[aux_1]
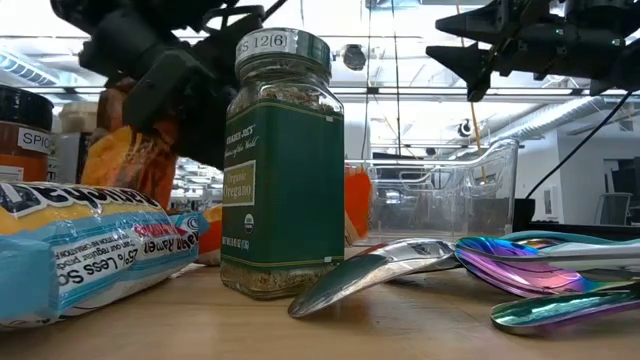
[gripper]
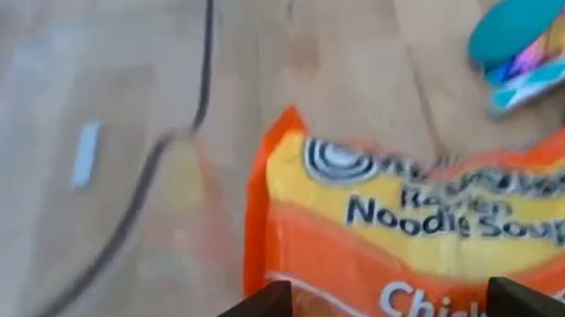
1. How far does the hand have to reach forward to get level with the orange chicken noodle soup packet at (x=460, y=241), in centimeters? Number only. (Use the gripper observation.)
0.7
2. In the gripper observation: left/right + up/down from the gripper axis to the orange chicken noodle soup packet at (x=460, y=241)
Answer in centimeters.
2.0 right, then 1.2 up
